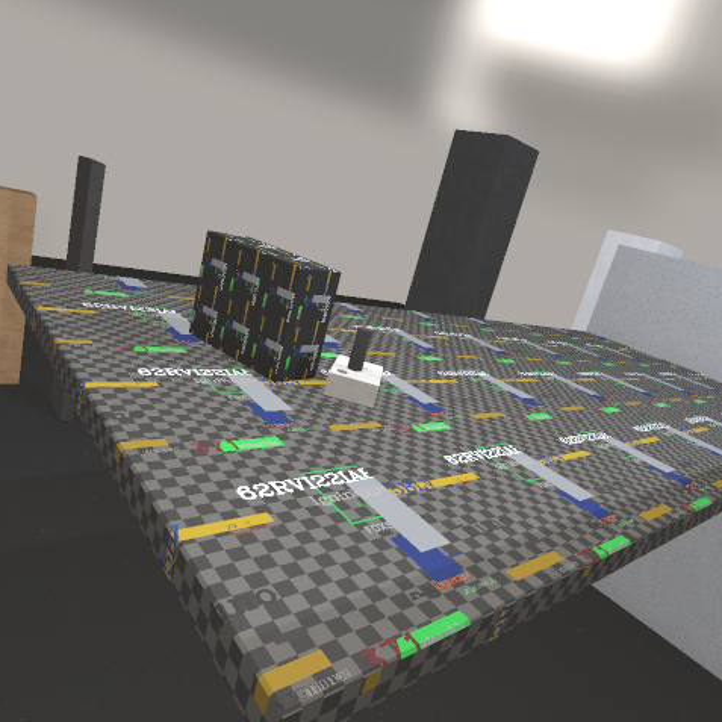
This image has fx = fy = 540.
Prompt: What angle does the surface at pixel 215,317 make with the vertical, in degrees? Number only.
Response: 0

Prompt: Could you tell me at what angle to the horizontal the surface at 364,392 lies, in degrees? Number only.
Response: 90

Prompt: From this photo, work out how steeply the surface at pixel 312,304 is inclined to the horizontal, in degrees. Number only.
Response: 90

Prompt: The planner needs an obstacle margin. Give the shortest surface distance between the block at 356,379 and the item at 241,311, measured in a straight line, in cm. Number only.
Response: 1.9

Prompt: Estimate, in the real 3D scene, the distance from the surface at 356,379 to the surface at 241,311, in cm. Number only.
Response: 16.0

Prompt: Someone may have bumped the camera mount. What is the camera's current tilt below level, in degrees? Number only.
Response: 16

